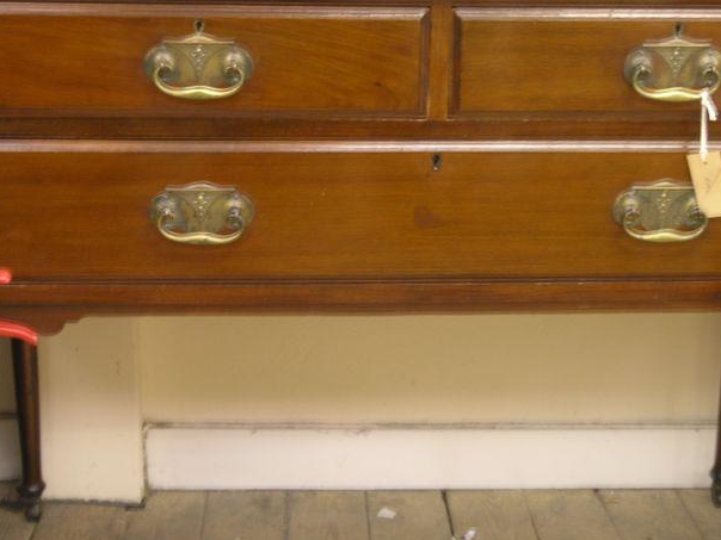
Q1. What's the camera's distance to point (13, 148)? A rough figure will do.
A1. approx. 2.0 metres

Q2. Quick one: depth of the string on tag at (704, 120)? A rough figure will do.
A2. approx. 2.0 metres

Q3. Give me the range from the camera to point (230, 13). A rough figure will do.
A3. approx. 2.0 metres

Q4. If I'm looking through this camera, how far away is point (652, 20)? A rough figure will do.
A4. approx. 2.0 metres

